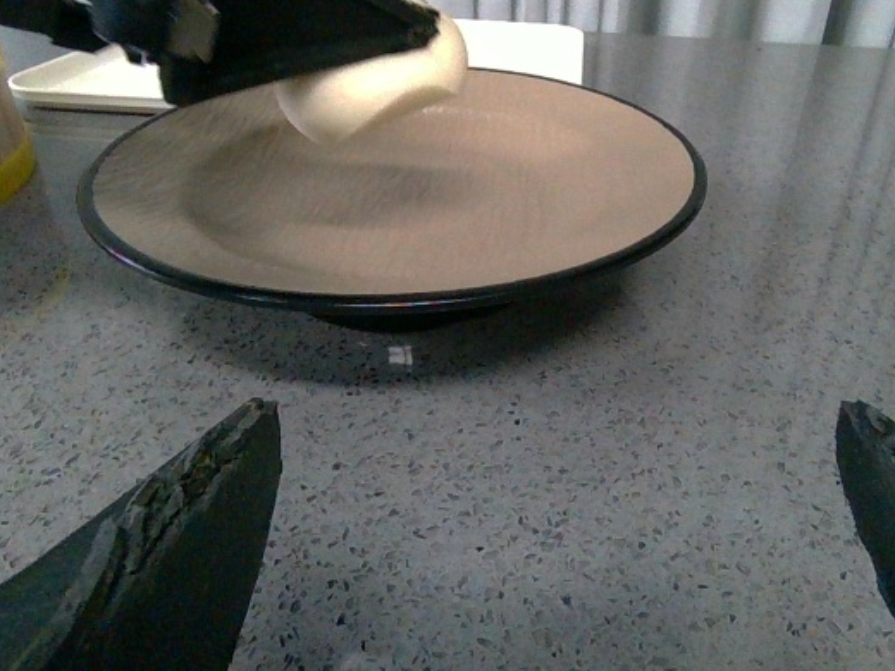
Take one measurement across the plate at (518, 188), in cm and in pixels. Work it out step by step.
Actual size ≈ 20.2 cm
Edge pixels: (83, 221), (704, 171)
Size in pixels = √((704 - 83)² + (221 - 171)²) = 623 px
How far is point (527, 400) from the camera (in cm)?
21.4
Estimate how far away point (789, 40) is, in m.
0.677
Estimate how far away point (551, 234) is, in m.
0.252
